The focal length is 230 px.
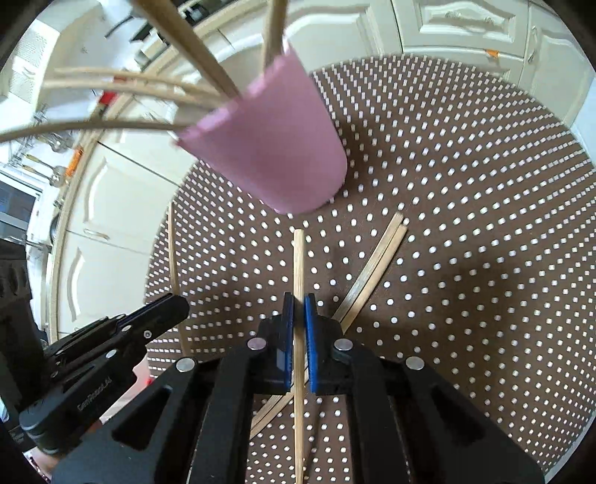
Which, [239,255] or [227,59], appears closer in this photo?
[227,59]

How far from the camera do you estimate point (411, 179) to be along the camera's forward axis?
140 mm

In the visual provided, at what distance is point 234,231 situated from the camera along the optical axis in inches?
7.63

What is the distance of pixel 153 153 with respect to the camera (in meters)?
0.819

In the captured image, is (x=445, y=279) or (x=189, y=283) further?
(x=189, y=283)

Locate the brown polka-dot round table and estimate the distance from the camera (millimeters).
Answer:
(484,223), 112 millimeters

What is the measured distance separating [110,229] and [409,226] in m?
1.071

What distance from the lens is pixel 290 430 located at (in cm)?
12.8

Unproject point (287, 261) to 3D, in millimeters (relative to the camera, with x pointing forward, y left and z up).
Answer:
(165, 7, -14)

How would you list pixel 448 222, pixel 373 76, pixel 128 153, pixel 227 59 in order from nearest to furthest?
pixel 227 59 → pixel 448 222 → pixel 373 76 → pixel 128 153

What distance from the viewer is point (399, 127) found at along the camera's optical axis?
0.153 meters

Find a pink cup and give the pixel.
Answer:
(268, 149)

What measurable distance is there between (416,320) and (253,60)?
0.183m

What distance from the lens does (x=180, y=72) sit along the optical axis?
446 mm

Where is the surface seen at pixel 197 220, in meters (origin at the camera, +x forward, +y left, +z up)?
(0.221, 0.103, 0.023)

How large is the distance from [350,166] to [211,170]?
15.4 centimetres

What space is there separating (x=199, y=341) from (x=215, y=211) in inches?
4.91

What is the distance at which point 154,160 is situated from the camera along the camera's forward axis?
34.25 inches

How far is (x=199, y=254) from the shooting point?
21.0cm
